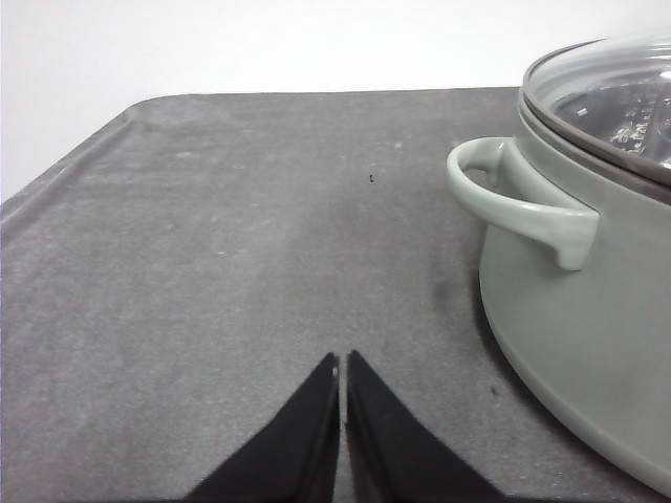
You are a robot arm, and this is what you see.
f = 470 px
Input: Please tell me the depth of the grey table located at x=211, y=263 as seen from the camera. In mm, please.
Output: I'd estimate 367 mm.
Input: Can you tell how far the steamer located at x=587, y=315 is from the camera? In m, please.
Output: The depth is 0.185 m.
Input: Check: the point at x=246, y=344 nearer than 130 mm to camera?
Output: no
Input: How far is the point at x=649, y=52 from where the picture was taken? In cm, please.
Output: 28.5 cm.
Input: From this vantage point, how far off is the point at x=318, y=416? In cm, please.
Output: Maybe 9.3 cm.
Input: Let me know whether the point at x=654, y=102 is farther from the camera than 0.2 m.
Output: yes
